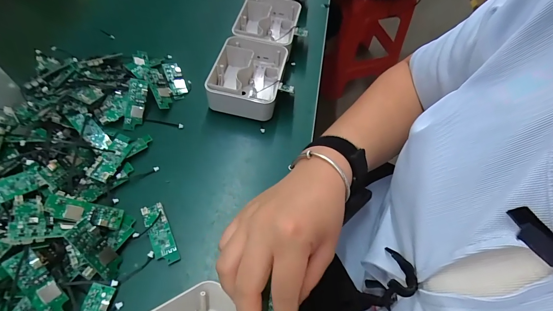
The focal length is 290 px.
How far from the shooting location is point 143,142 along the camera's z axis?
377 mm

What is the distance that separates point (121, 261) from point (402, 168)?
0.978 ft

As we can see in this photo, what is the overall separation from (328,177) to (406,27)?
4.000ft

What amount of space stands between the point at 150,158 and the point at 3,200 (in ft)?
0.476

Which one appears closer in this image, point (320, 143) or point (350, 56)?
point (320, 143)

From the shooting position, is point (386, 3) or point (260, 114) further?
point (386, 3)

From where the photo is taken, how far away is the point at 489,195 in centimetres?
18.7

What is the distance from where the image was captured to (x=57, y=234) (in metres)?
0.275

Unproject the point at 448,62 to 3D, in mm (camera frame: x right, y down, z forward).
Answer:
(168, -91, 281)

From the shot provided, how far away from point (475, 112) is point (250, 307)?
218mm

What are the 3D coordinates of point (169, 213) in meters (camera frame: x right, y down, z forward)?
(-0.125, 0.067, 0.336)

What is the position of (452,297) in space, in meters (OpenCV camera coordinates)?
(0.114, 0.092, 0.187)

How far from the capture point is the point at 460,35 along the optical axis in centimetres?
27.5

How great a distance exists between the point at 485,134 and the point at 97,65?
48.1 cm

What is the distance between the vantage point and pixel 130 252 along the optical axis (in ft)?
1.019

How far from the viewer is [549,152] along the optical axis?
6.51 inches

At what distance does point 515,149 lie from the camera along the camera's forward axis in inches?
7.14

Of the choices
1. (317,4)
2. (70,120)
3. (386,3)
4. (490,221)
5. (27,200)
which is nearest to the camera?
(490,221)

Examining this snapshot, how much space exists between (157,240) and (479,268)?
0.293 m

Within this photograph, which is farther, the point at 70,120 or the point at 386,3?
the point at 386,3

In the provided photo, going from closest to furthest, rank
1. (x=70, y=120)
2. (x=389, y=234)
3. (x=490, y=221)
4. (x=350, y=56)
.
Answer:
(x=490, y=221)
(x=389, y=234)
(x=70, y=120)
(x=350, y=56)

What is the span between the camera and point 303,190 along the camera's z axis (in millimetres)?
236

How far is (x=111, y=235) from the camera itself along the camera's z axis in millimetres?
310
